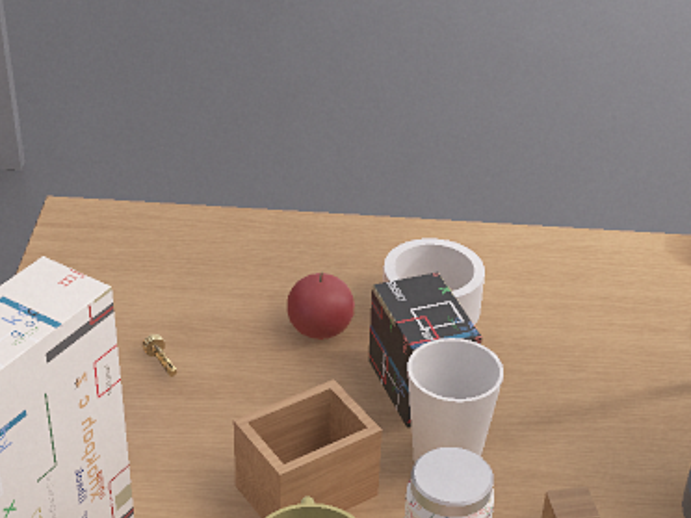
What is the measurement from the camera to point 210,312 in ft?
4.292

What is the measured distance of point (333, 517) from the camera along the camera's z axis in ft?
3.167

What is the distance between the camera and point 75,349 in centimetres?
86.7

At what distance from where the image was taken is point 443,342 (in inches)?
43.96

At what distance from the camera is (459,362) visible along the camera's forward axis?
1127 millimetres

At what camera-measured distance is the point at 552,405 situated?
1215mm

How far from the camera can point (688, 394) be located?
48.50 inches
